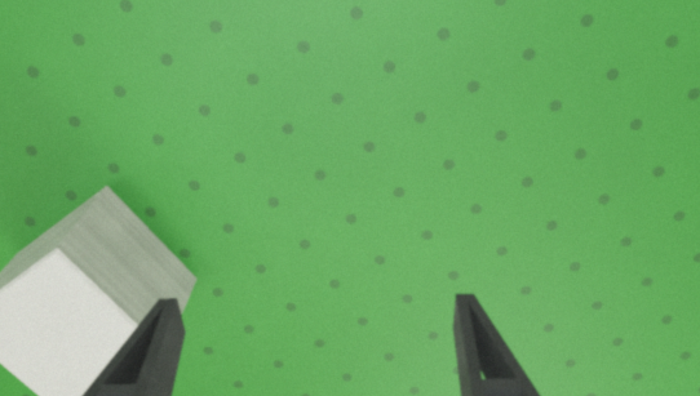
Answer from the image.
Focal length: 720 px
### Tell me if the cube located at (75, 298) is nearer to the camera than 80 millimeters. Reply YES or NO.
NO

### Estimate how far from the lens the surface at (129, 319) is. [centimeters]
21.2 centimeters

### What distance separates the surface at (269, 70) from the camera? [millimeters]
225 millimeters

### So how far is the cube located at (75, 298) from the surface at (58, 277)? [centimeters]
0.8 centimeters

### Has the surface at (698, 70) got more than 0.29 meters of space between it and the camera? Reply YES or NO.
NO

